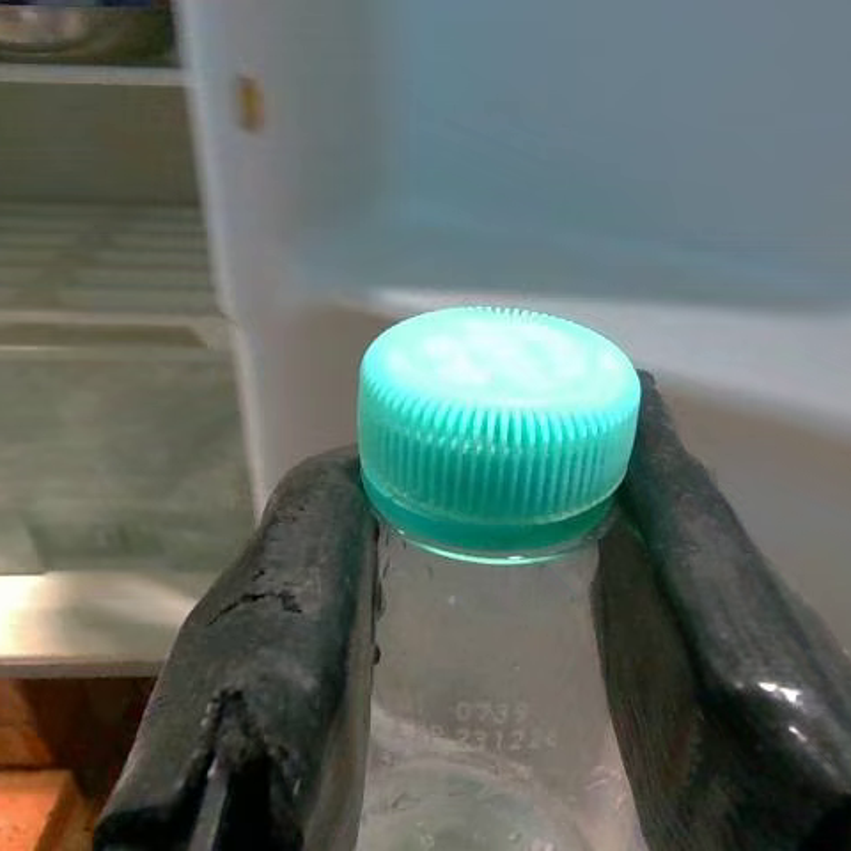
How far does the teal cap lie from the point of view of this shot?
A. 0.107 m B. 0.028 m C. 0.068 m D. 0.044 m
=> C
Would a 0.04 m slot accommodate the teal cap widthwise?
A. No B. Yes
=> B
